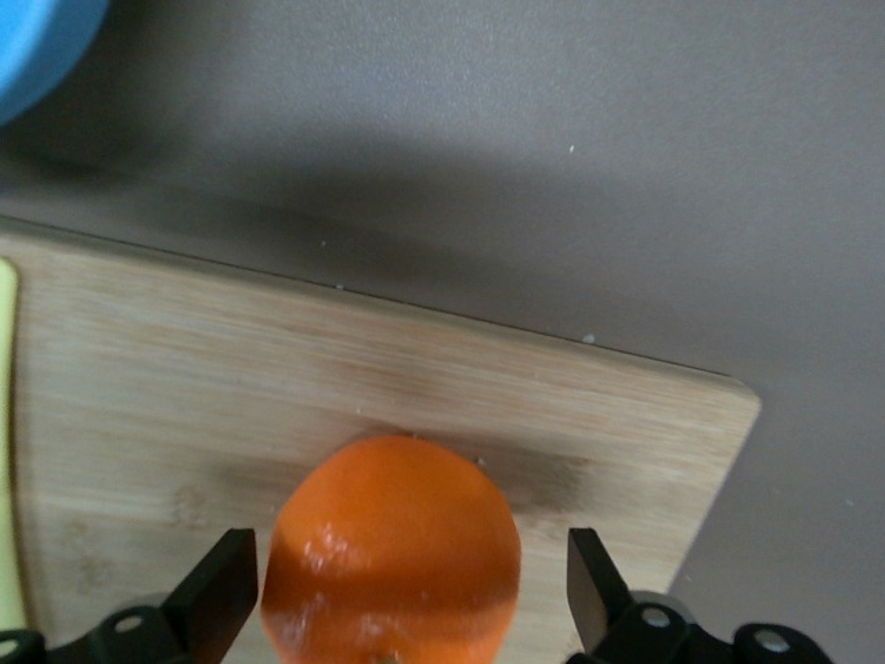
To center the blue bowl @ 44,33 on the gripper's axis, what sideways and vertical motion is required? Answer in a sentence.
In the plane perpendicular to the gripper's axis, the tool must move to align with the blue bowl @ 44,33 by 6.1 cm left and 12.2 cm up.
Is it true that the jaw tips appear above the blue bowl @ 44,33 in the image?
No.
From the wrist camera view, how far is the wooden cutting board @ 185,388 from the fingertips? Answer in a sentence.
Measured from the fingertips, the wooden cutting board @ 185,388 is 8.4 cm away.
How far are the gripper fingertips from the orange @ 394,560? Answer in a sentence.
The orange @ 394,560 sits 4.1 cm from the gripper's fingertips.
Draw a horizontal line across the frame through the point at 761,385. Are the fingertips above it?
No.
